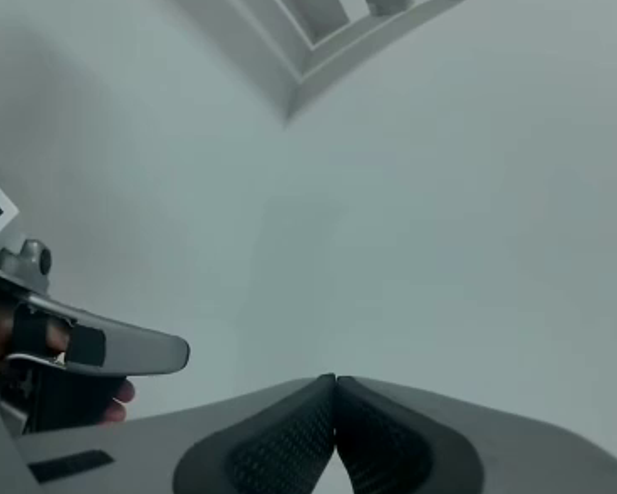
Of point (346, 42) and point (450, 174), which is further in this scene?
point (346, 42)

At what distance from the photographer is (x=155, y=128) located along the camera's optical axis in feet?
1.34

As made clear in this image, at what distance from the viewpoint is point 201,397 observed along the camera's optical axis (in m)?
0.46

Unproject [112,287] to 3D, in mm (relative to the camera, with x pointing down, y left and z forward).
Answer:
(64, 310, 351)

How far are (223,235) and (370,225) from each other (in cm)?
30.8

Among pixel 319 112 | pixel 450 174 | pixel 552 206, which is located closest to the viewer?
pixel 552 206

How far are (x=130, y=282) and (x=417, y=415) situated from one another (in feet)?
1.48

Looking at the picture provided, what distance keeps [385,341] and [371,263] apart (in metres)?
0.14

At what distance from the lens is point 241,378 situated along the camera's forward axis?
0.51 metres

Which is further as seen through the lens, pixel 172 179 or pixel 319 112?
pixel 319 112

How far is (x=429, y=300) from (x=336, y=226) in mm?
231

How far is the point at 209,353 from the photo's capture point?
0.49m

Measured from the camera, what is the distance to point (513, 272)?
1.060 ft

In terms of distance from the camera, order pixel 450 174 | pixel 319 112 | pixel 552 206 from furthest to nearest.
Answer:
pixel 319 112 > pixel 450 174 > pixel 552 206

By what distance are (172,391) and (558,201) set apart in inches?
29.99

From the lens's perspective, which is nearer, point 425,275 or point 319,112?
point 425,275

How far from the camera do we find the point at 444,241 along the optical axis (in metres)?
0.40

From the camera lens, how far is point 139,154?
1.271 ft

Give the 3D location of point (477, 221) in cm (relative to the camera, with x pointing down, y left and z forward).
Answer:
(-4.3, -28.5, 37.4)

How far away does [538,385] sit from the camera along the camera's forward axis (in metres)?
0.26

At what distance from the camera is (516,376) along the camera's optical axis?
0.28 meters

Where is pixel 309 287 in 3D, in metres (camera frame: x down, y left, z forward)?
(0.080, -0.001, 0.498)

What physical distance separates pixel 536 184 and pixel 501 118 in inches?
6.59
